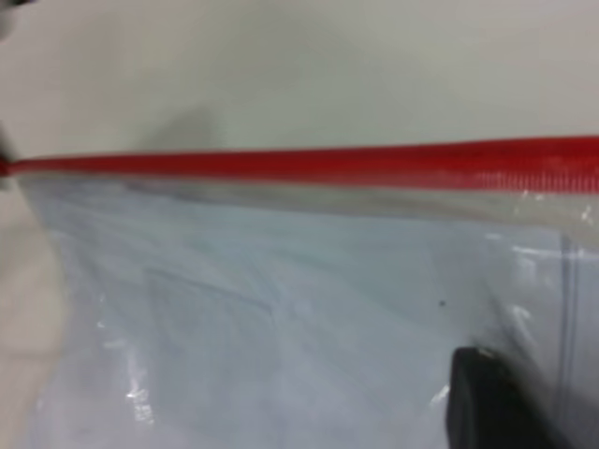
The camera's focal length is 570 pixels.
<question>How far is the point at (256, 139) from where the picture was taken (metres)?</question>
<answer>Roughly 0.349 m.</answer>
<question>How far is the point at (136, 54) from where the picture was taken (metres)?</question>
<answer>Roughly 0.470 m.</answer>
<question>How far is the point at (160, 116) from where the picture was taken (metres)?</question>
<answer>Roughly 0.412 m.</answer>
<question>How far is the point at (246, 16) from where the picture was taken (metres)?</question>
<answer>Roughly 0.417 m.</answer>
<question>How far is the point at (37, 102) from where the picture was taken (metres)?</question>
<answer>Roughly 0.516 m.</answer>
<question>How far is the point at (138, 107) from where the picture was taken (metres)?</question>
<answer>Roughly 0.433 m.</answer>
